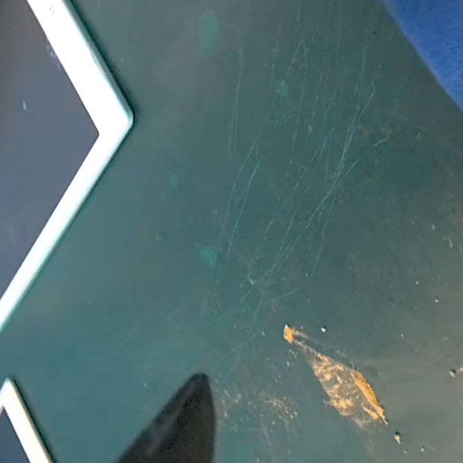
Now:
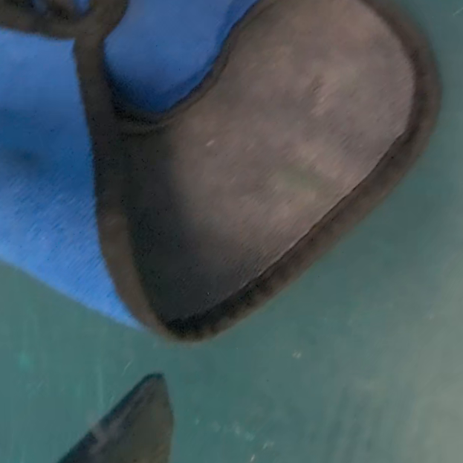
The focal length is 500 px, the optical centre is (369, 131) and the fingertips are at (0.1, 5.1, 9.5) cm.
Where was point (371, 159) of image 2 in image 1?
out of view
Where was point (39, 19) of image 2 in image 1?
out of view
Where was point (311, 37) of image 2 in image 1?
out of view
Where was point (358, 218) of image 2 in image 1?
out of view
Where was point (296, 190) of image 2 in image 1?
out of view
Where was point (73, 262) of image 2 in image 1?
[456, 8]
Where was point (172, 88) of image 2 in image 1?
out of view
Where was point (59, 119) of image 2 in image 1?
out of view
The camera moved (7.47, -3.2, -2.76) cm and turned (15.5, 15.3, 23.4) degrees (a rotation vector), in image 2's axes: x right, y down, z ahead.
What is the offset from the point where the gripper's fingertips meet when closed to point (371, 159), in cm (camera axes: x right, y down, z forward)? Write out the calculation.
Match in image 1: out of view, so can't triangulate
Depth ~ 19.7 cm
Right of the camera = (x - centre x) * depth / focal length = (371 - 369) * 19.7 / 500 = 0.1 cm
Down from the camera = (y - centre y) * depth / focal length = (159 - 131) * 19.7 / 500 = 1.1 cm
From the fingertips = (right, down, depth) - fingertips = (0.1, 1.1, 19.7) - (0.1, 5.1, 9.5) = (0.0, -4.0, 10.2) cm
Between the fingers? no
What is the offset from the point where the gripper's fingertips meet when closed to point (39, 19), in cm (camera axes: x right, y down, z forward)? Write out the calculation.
Match in image 1: out of view, so can't triangulate
Depth ~ 17.1 cm
Right of the camera ~ -11.3 cm
Down from the camera ~ -3.5 cm
From the fingertips = (right, down, depth) - fingertips = (-11.3, -3.5, 17.1) - (0.1, 5.1, 9.5) = (-11.4, -8.6, 7.6) cm
Between the fingers? no
